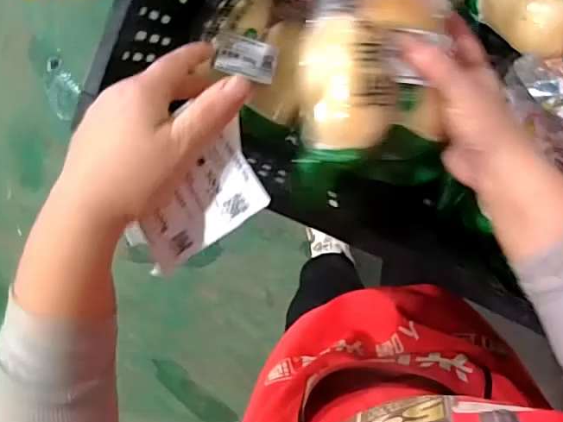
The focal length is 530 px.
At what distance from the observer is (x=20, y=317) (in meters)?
0.266

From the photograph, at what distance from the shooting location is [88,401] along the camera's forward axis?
0.924 ft

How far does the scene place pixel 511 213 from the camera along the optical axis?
0.341 meters

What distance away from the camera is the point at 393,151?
376mm

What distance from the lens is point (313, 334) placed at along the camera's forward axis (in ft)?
2.385

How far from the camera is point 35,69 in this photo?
1183mm

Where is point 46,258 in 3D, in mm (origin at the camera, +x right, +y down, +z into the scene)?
(-126, 23, 265)

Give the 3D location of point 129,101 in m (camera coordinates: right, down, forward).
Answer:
(-0.082, -0.062, 0.280)

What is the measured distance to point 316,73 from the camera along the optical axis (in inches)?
13.45

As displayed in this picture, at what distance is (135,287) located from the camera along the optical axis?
4.240ft

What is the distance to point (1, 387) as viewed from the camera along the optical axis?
0.885ft
